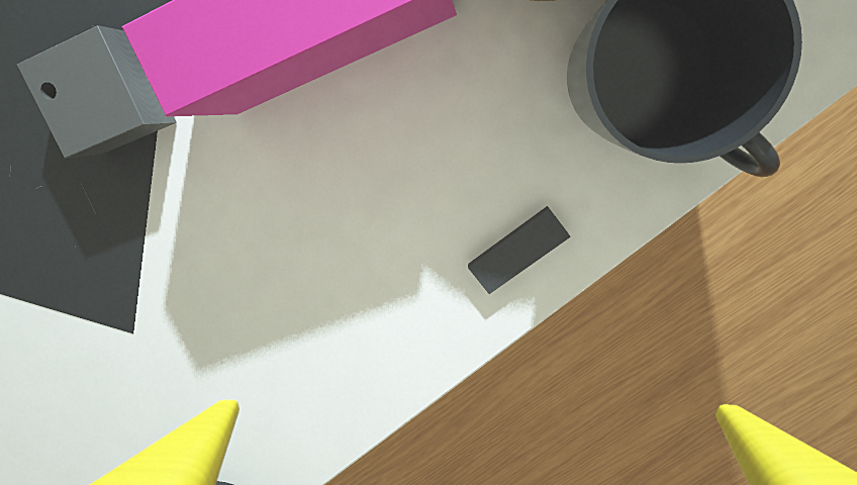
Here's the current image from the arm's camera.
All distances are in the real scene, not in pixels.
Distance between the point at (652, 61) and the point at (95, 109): 35.6 cm
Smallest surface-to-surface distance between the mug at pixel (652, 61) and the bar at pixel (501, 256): 5.6 cm
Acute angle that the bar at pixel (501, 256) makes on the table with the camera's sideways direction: 39°
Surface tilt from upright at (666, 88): 90°
